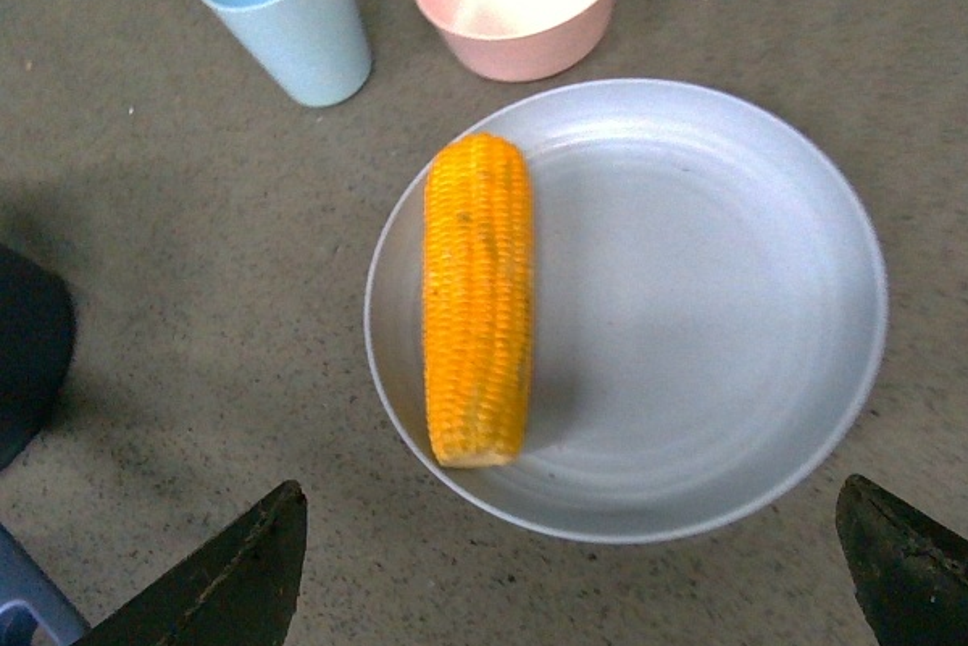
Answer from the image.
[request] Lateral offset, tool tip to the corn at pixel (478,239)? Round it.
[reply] left: 1 in
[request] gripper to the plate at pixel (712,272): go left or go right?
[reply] right
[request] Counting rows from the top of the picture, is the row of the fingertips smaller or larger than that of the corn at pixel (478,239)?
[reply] larger
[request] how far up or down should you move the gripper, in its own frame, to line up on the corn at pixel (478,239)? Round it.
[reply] down: 1 in
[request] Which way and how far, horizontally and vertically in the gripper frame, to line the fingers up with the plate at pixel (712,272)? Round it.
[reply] right: 3 in / down: 2 in
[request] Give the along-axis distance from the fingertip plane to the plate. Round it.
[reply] 8 in
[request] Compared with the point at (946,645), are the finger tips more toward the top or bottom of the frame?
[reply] top
